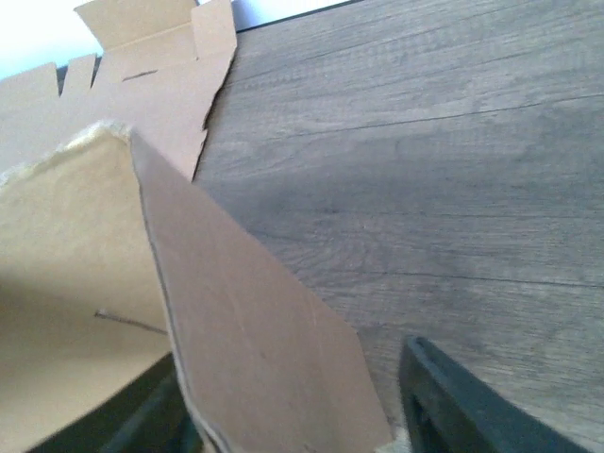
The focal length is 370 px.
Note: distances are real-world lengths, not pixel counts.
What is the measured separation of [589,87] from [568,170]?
65 mm

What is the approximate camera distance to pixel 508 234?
0.676 feet

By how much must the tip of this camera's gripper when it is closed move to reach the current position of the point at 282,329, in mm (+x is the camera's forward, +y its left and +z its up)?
(13, 7, 4)

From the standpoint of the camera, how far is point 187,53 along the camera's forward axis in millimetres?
440

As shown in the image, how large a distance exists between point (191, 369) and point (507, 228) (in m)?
0.201

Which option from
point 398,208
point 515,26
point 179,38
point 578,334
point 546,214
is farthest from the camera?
point 179,38

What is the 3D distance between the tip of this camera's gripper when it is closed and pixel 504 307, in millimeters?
141

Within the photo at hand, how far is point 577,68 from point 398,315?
0.202 meters

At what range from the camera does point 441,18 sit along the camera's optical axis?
0.311 meters

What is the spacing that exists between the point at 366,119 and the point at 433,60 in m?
0.073

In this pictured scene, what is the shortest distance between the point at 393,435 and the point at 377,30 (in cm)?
32.4

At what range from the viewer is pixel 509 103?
0.247 meters

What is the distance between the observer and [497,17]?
28.8 centimetres

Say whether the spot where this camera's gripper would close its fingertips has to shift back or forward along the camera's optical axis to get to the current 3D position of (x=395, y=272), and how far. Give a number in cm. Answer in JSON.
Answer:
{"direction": "forward", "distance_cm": 12.5}

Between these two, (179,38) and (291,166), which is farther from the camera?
(179,38)

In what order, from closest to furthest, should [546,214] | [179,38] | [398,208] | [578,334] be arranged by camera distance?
[578,334] → [546,214] → [398,208] → [179,38]

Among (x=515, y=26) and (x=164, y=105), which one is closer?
(x=515, y=26)

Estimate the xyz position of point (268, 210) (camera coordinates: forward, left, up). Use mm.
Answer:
(280, 24, 12)

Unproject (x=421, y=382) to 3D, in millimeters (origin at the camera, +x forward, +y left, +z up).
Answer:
(84, -28, -36)

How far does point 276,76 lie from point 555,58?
0.227 meters

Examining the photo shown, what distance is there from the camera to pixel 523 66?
257 millimetres

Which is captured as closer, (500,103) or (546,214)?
(546,214)

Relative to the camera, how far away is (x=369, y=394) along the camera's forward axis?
0.175 metres

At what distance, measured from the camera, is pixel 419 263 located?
217 millimetres

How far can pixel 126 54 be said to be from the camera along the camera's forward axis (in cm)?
49.2

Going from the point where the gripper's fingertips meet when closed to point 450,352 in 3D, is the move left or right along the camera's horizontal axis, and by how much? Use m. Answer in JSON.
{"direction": "right", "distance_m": 0.076}

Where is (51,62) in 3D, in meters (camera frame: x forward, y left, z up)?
(0.539, 0.368, 0.242)
